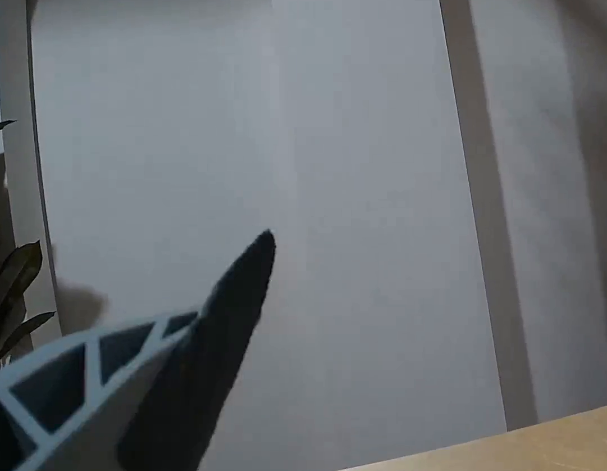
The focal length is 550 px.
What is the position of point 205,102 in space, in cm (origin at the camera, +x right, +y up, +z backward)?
(-32.1, 41.0, -176.6)

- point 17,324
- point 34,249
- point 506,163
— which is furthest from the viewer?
point 506,163

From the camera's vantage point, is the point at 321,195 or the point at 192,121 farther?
the point at 192,121

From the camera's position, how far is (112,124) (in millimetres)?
1784

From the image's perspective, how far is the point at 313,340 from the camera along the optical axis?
5.929 ft

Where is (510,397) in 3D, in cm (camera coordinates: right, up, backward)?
(67.0, -56.3, -179.9)

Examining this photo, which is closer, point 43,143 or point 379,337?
point 379,337

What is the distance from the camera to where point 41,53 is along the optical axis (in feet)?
5.832

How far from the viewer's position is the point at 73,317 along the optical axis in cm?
183.4

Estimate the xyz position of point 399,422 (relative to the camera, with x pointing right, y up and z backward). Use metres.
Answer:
(0.266, -0.556, -1.643)

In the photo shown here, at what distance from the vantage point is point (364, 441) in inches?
65.06

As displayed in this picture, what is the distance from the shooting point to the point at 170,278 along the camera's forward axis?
1.812 m

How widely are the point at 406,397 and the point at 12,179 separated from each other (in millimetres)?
1284

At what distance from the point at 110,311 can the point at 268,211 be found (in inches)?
22.48

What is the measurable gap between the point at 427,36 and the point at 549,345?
43.96 inches

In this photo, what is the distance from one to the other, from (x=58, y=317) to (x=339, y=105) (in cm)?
107.1

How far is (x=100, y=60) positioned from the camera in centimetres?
177.1

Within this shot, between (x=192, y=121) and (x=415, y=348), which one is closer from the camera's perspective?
(x=415, y=348)

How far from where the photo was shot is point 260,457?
6.058ft

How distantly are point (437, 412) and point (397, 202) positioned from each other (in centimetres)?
63.6

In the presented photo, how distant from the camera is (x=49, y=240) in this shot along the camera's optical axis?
5.961 feet

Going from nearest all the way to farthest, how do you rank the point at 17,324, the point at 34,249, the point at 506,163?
the point at 34,249
the point at 17,324
the point at 506,163

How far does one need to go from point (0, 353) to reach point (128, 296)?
1.281 ft
